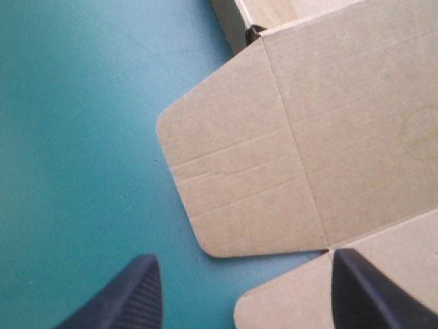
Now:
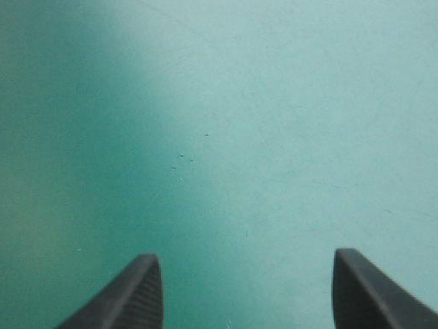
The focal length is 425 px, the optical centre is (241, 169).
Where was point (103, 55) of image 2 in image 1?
[40, 73]
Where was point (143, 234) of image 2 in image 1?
[94, 267]
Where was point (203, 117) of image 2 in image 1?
[149, 143]
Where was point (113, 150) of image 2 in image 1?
[58, 180]
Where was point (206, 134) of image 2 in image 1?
[153, 162]
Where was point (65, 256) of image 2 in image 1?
[18, 292]
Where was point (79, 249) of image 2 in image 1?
[31, 284]
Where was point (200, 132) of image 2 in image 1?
[147, 159]
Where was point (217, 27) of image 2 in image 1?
[159, 42]
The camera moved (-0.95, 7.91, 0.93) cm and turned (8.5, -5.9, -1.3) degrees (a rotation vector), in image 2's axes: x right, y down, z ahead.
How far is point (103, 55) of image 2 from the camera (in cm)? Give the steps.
Same point in image 1: (40, 73)
Lens distortion: small
Corrected for the turn = (40, 73) rotated by (-8.5, 5.9, 1.3) degrees = (96, 136)
Shift in y = 136 − 55 = 81 px
Pixels from centre = 136 − 169 = -33 px
Depth = (focal length × move down − pixels from centre × move ahead) / shift = (425 × 7.91 − (-33) × 0.93) / 81 = (3361.75 − (-30.69)) / 81 = 3392.44 / 81 = 41.9 cm
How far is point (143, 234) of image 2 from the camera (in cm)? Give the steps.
Same point in image 1: (94, 267)
Lens distortion: small
Corrected for the turn = (94, 267) rotated by (-8.5, 5.9, 1.3) degrees = (133, 329)
Shift in y = 329 − 234 = 95 px
Pixels from centre = 329 − 169 = 160 px
Depth = (focal length × move down − pixels from centre × move ahead) / shift = (425 × 7.91 − 160 × 0.93) / 95 = (3361.75 − 148.8) / 95 = 3212.95 / 95 = 33.8 cm
